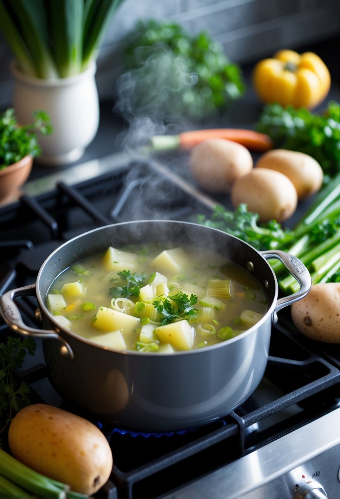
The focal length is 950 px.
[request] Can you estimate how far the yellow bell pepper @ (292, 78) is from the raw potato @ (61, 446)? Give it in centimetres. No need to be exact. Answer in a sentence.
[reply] A string stretched from the raw potato @ (61, 446) to the yellow bell pepper @ (292, 78) would measure 74 centimeters.
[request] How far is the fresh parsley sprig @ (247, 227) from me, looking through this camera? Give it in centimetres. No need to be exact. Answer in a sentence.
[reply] Seen from the camera, the fresh parsley sprig @ (247, 227) lies at a depth of 111 centimeters.
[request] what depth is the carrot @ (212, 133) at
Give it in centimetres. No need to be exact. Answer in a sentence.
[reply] In camera coordinates, the carrot @ (212, 133) has a depth of 132 centimeters.
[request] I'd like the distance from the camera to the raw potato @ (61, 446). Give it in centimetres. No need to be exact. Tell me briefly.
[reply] The raw potato @ (61, 446) sits 86 centimeters from the camera.
